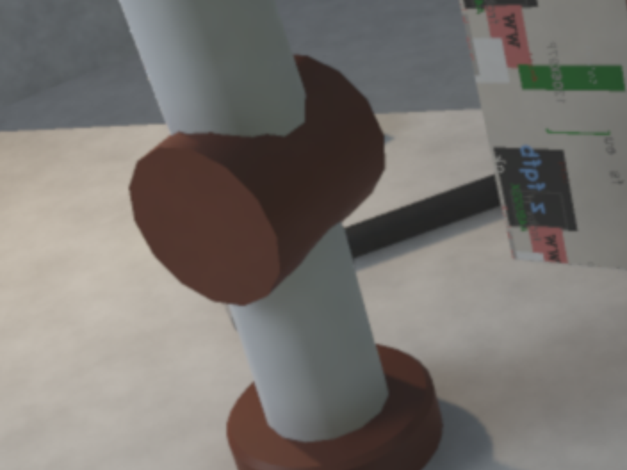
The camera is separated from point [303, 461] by 79.7cm.
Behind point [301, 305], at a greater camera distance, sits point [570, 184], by 17.0cm.
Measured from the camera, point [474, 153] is 115.1cm away.
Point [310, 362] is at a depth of 78.3cm.
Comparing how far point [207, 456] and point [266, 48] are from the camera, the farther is point [207, 456].
